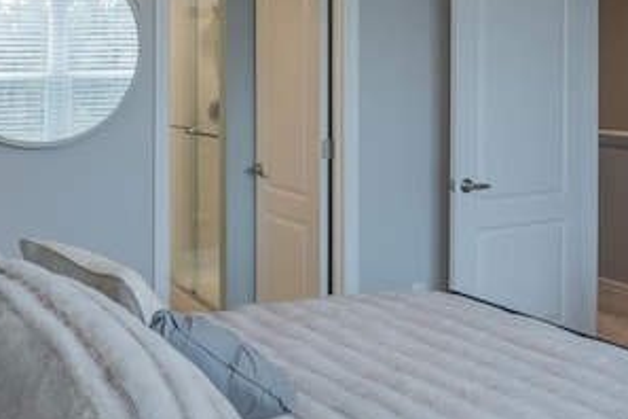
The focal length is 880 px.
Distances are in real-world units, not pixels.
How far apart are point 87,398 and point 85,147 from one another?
255 cm

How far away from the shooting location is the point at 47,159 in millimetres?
3390

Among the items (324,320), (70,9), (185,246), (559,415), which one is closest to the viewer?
(559,415)

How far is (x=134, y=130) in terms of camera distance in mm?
3505

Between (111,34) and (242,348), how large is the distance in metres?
2.06

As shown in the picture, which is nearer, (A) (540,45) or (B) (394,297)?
(B) (394,297)

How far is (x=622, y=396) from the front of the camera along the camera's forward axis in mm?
1704

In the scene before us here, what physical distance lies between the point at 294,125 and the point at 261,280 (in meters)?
0.95

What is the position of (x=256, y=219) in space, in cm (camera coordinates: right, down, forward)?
(-30, 4, 475)

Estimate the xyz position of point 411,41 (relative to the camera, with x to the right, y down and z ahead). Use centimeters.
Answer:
(44, -77, 397)

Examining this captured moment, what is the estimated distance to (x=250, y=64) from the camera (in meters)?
4.71

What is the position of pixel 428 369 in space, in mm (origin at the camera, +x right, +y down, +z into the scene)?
(244, 336, 1892)

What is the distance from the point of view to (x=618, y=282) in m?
5.76

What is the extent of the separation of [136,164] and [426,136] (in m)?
1.32

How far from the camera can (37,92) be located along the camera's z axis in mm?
3331

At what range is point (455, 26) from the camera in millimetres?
3811

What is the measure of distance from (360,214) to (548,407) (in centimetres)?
232

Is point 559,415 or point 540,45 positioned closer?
point 559,415

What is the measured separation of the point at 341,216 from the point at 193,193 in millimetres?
1991

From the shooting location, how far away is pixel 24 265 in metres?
1.50

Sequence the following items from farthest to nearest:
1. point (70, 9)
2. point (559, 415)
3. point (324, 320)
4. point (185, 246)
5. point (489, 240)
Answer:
point (185, 246)
point (489, 240)
point (70, 9)
point (324, 320)
point (559, 415)

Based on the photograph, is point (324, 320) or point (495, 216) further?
point (495, 216)

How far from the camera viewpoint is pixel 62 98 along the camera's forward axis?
3.36 metres
